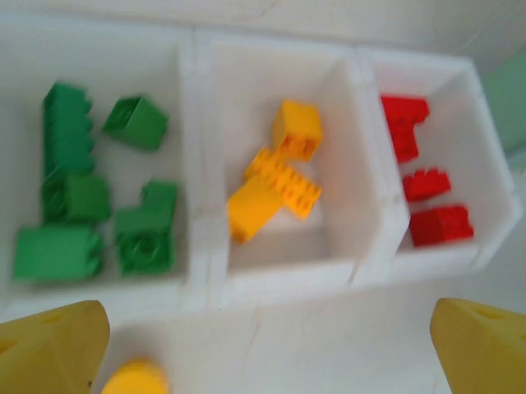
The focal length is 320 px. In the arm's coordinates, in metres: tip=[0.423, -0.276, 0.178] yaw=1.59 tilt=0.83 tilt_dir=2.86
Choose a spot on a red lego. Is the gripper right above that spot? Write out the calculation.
Red lego: pixel (439, 225)
Going straight down, the gripper lands at: (209, 312)
Error right in the picture ≈ 0.191 m
Error up in the picture ≈ 0.066 m
Picture right, in the arm's axes = (cos(yaw), sin(yaw)) = (cos(1.59), sin(1.59)) = (-0.019, 1.000)
Picture up, in the arm's axes = (-sin(yaw), cos(yaw)) = (-1.000, -0.019)
Move = error right × picture right + error up × picture up = 0.191 × (-0.019, 1.000) + 0.066 × (-1.000, -0.019) = (-0.070, 0.190) m
Target = tip + move = (0.423, -0.276) + (-0.070, 0.190) = (0.353, -0.086) m
Length of the move = √((-0.070)² + 0.190²) = 0.202 m
Lined up (within 0.02 m)? 0.202 ≥ 0.02, so no
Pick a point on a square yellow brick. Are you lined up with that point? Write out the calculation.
Square yellow brick: pixel (297, 125)
Going straight down, the gripper lands at: (209, 312)
Error right in the picture ≈ 0.062 m
Error up in the picture ≈ 0.141 m
Picture right, in the arm's axes = (cos(yaw), sin(yaw)) = (cos(1.59), sin(1.59)) = (-0.019, 1.000)
Picture up, in the arm's axes = (-sin(yaw), cos(yaw)) = (-1.000, -0.019)
Move = error right × picture right + error up × picture up = 0.062 × (-0.019, 1.000) + 0.141 × (-1.000, -0.019) = (-0.142, 0.059) m
Target = tip + move = (0.423, -0.276) + (-0.142, 0.059) = (0.281, -0.217) m
Length of the move = √((-0.142)² + 0.059²) = 0.154 m
Lined up (within 0.02 m)? 0.154 ≥ 0.02, so no
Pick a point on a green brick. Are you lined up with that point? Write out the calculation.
Green brick: pixel (55, 252)
Going straight down, the gripper lands at: (209, 312)
Error right in the picture ≈ -0.094 m
Error up in the picture ≈ 0.035 m
Picture right, in the arm's axes = (cos(yaw), sin(yaw)) = (cos(1.59), sin(1.59)) = (-0.019, 1.000)
Picture up, in the arm's axes = (-sin(yaw), cos(yaw)) = (-1.000, -0.019)
Move = error right × picture right + error up × picture up = -0.094 × (-0.019, 1.000) + 0.035 × (-1.000, -0.019) = (-0.033, -0.095) m
Target = tip + move = (0.423, -0.276) + (-0.033, -0.095) = (0.390, -0.371) m
Length of the move = √((-0.033)² + (-0.095)²) = 0.101 m
Lined up (within 0.02 m)? 0.101 ≥ 0.02, so no
